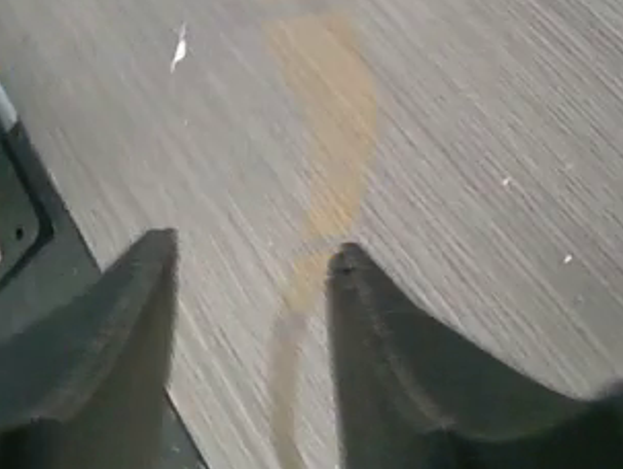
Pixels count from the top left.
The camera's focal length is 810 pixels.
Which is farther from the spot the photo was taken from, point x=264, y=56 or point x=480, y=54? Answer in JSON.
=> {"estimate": "point x=264, y=56"}
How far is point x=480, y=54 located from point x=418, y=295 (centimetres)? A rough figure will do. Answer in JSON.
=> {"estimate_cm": 9}
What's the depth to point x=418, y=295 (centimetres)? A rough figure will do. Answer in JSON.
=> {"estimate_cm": 31}
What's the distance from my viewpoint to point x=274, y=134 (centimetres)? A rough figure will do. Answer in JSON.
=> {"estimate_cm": 34}
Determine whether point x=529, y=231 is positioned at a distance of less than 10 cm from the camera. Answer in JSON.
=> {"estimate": false}
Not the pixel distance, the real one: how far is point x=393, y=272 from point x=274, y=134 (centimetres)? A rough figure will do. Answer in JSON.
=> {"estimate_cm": 8}
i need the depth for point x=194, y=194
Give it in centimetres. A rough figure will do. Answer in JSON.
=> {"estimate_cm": 36}
